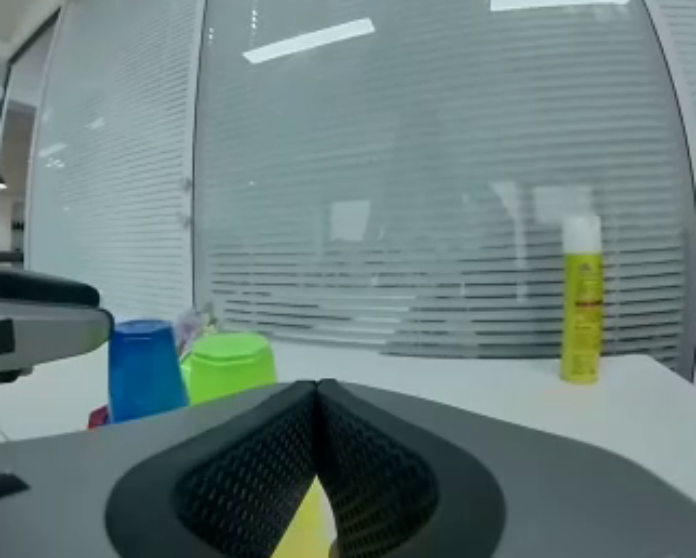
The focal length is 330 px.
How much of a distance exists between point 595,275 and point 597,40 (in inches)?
18.09

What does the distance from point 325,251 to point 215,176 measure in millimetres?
342

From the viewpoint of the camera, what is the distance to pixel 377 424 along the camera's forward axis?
0.285 ft

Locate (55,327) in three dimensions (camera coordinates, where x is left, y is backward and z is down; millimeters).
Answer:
(159, -143, 34)

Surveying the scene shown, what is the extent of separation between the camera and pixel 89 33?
88.0 cm

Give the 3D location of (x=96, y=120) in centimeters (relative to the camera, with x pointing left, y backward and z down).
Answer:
(89.3, -87.4, -52.9)

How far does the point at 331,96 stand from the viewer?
0.614 metres

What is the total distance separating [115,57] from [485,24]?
119.4 centimetres

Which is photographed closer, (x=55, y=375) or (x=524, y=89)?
(x=55, y=375)

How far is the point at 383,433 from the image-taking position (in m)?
0.083

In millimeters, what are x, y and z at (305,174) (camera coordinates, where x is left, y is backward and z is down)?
(88, -653, -218)

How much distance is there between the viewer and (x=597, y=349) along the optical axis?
41.3 cm

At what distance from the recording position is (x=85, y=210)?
91.5cm

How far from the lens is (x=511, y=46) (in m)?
0.491

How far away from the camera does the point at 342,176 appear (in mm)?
629

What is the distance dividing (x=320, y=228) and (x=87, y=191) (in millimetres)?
896

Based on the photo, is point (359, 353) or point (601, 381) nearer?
point (601, 381)

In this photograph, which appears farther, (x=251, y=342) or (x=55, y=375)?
(x=55, y=375)

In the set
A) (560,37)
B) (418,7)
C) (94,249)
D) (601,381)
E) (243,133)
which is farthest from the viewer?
(94,249)

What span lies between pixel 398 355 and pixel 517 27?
679 mm

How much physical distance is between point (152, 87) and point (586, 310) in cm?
116.5

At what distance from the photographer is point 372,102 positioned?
1.934 ft

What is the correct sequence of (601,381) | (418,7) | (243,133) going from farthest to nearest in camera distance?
1. (243,133)
2. (418,7)
3. (601,381)
